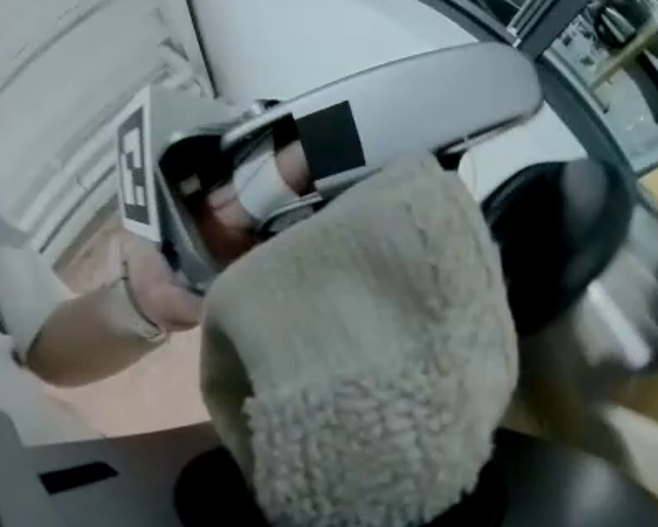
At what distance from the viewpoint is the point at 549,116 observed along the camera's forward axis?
549 mm

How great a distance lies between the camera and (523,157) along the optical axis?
548mm

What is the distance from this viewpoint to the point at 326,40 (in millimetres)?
723

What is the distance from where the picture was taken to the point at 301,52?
829mm
